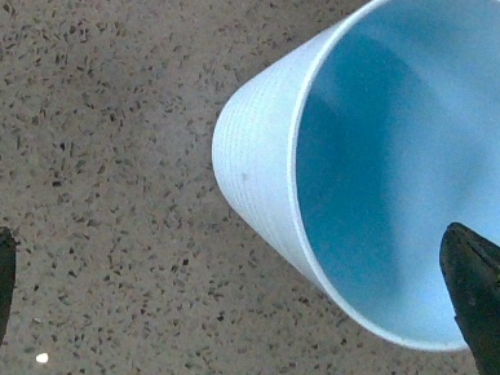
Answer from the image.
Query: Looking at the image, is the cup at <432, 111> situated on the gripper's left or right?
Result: Right
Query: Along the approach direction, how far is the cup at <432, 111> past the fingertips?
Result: About 0.055 m
